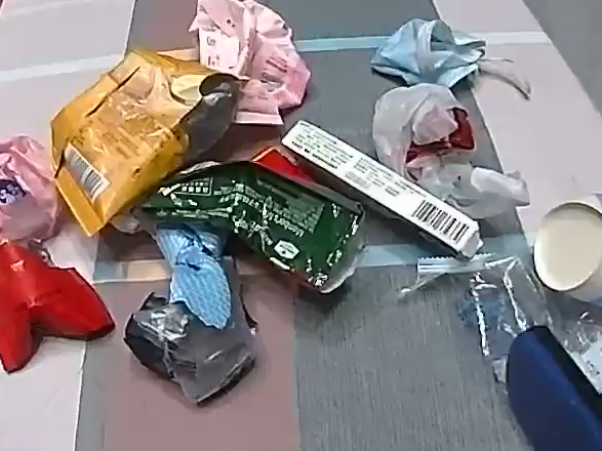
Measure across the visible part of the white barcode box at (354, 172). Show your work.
True size ~ 13.9 cm
Edges: (287, 132), (480, 246)
Size in the image = sqrt((480 - 287)**2 + (246 - 132)**2) = 224 px
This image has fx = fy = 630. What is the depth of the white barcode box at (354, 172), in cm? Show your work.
Distance from the camera = focal length * true size / size in the image = 630 * 13.9 / 224 = 39.1 cm
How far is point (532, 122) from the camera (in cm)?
43.9
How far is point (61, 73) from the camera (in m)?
0.520
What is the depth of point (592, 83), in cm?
104.8
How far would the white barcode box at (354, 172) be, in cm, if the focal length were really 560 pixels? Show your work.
Distance from the camera = focal length * true size / size in the image = 560 * 13.9 / 224 = 34.8 cm
